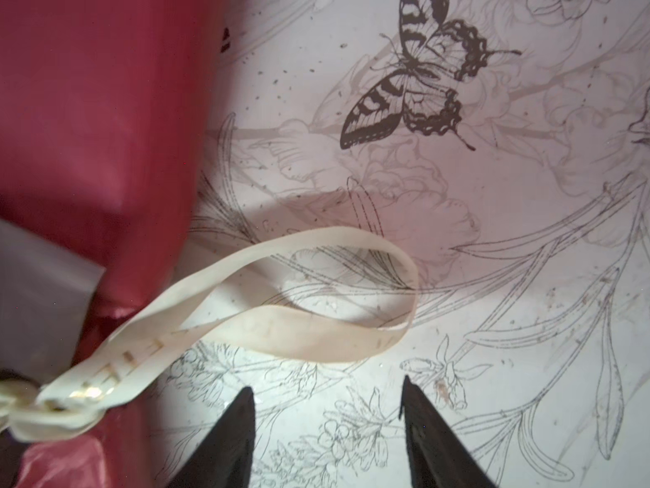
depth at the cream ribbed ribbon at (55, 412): 12 cm.
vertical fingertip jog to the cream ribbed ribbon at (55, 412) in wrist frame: 3 cm down.
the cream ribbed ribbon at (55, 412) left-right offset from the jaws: 12 cm to the left.
